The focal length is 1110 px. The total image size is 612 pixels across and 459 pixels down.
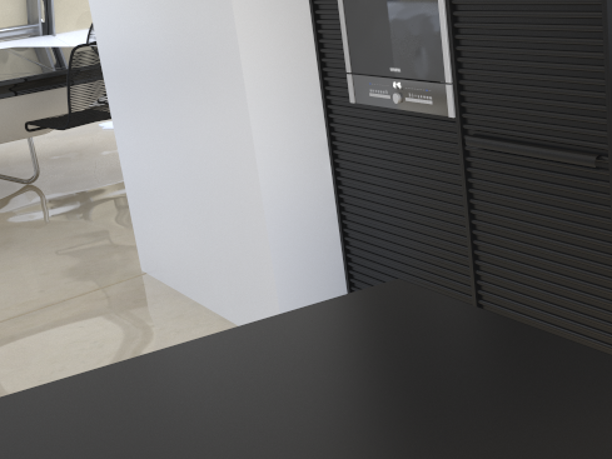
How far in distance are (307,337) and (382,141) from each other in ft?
6.86

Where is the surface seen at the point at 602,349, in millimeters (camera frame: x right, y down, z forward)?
(769, 310, 2810)

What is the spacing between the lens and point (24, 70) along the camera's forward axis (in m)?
7.14

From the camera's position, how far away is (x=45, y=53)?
834 cm

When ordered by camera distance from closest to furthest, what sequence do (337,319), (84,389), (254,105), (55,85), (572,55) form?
1. (84,389)
2. (337,319)
3. (572,55)
4. (254,105)
5. (55,85)

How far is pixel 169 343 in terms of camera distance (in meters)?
4.18

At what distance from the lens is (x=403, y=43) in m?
3.30

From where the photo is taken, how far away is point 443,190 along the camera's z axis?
10.9ft

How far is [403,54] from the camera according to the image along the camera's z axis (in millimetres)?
3315

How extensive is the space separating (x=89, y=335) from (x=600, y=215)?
2.34 meters

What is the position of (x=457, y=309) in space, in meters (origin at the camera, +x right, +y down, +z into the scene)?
(0.21, 0.11, 1.53)

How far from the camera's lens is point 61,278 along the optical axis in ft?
17.3

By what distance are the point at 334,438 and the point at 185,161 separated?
127 inches

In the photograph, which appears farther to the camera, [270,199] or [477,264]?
[270,199]

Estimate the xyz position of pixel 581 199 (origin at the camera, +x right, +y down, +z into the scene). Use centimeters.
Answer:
(69, -8, 276)

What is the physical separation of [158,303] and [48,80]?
106 inches

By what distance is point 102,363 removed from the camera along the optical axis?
407cm

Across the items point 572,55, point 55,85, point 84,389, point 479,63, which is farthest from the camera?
point 55,85

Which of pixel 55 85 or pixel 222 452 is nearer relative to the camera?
pixel 222 452

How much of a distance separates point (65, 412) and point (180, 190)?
3.13 metres

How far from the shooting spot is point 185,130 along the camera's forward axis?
4.26 meters

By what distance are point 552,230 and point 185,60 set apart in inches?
67.9

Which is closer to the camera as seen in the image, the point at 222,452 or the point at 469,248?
the point at 222,452
